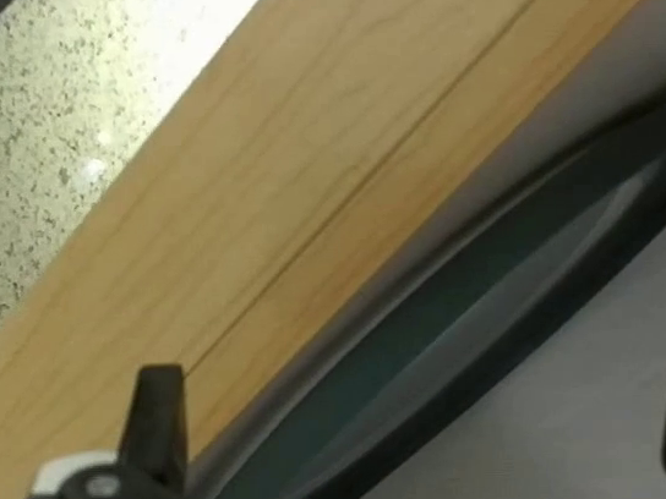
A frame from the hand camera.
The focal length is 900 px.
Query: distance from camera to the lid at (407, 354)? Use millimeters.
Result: 223 millimeters
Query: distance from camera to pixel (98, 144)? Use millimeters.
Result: 579 millimeters
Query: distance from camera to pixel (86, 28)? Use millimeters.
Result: 583 millimeters
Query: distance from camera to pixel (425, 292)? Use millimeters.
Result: 224 millimeters
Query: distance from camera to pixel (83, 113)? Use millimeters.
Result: 583 millimeters
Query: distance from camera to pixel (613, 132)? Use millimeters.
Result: 259 millimeters
